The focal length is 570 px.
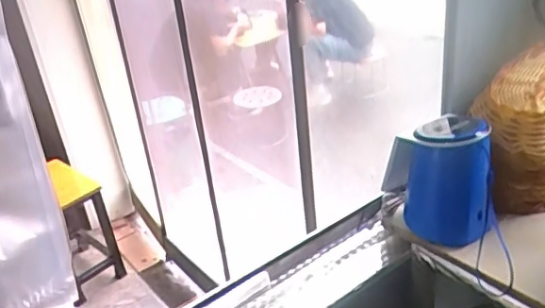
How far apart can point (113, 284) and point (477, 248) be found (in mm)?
1726

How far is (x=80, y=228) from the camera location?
233.3 centimetres

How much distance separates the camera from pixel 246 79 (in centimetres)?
272.3

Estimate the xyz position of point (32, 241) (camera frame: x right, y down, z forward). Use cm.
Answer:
(-12.0, 4.4, 28.2)

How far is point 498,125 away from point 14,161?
446mm

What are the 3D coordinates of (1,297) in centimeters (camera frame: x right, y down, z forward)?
(-13.0, 6.9, 27.2)

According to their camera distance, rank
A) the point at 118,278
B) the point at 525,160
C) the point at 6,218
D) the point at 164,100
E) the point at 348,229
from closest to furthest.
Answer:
the point at 6,218
the point at 525,160
the point at 348,229
the point at 118,278
the point at 164,100

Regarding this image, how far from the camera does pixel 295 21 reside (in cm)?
95.7

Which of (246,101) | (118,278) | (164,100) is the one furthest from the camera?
(246,101)

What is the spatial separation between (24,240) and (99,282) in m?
1.85

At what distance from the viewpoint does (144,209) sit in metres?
2.33

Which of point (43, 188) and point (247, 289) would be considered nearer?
point (43, 188)

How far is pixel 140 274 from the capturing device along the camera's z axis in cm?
208.6

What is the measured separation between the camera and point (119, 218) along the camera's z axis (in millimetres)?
2436

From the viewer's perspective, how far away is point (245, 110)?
117.36 inches

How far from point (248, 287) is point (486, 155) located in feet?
0.85

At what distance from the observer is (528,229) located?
58.5 cm

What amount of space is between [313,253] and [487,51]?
0.30m

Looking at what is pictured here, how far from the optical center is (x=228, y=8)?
2.21 m

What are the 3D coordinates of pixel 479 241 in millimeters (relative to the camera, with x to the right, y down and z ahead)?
(201, 85, 550)

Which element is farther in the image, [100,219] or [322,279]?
[100,219]

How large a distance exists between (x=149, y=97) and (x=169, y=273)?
790 millimetres

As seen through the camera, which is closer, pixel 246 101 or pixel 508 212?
pixel 508 212
